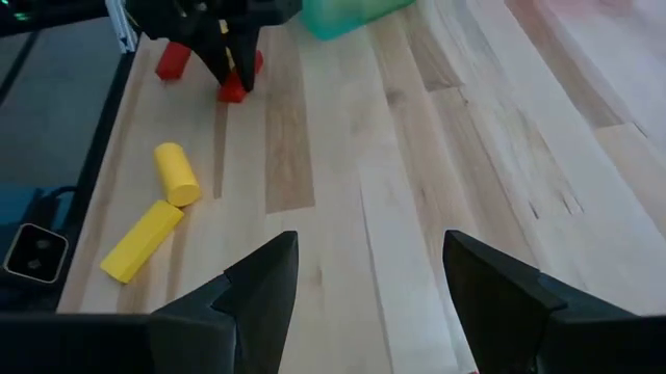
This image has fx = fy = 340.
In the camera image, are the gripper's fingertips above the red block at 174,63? No.
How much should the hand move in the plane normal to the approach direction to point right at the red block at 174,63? Left: 21.5 centimetres, up: 5.4 centimetres.
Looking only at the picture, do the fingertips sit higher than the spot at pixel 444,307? Yes.
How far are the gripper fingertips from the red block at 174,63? Approx. 41.7 centimetres.
